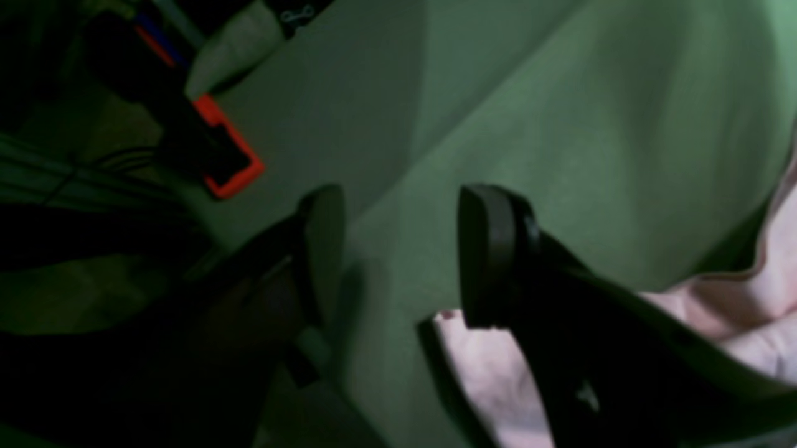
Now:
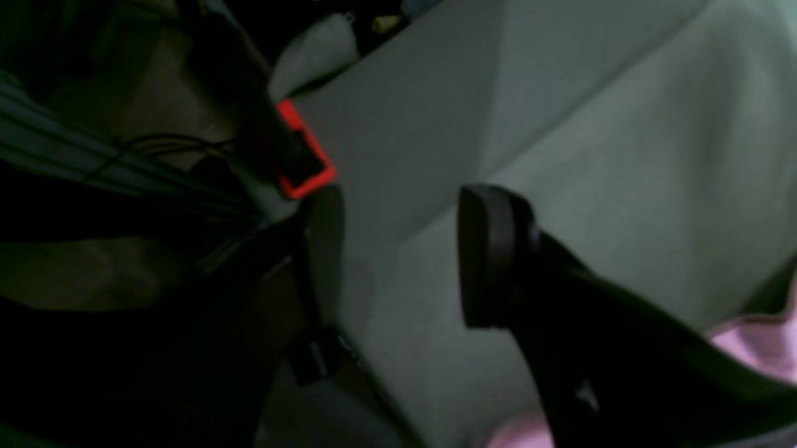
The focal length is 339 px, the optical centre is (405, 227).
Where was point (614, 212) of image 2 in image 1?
[552, 180]
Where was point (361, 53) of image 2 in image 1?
[284, 41]
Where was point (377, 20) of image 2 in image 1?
[299, 5]
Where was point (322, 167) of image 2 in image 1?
[249, 161]
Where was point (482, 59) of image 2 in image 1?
[406, 36]
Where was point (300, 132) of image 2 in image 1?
[222, 127]
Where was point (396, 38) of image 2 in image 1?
[316, 22]
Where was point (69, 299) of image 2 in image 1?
[57, 324]
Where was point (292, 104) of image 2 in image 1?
[213, 99]
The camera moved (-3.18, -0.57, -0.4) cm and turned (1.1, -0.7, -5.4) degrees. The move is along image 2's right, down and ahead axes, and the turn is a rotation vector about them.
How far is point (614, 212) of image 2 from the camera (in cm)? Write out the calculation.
In image 1: (552, 180)
Lens distortion: small
Corrected for the turn = (552, 180) rotated by (-1.1, 0.7, 5.4) degrees = (560, 201)
Disparity in x = 560 - 614 = -54 px
Pixels from centre = 560 - 405 = 155 px
Depth = (focal length * move right - pixels from centre * move ahead) / disparity = (339 * (-3.18) - 155 * (-0.4)) / (-54) = (-1078.02 - (-62)) / (-54) = -1016.02 / (-54) = 18.8 cm
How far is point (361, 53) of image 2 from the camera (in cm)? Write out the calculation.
In image 1: (284, 41)
Lens distortion: small
Corrected for the turn = (284, 41) rotated by (-1.1, 0.7, 5.4) degrees = (307, 40)
Disparity in x = 307 - 361 = -54 px
Pixels from centre = 307 - 405 = -98 px
Depth = (focal length * move right - pixels from centre * move ahead) / disparity = (339 * (-3.18) - (-98) * (-0.4)) / (-54) = (-1078.02 - 39.2) / (-54) = -1117.22 / (-54) = 20.7 cm
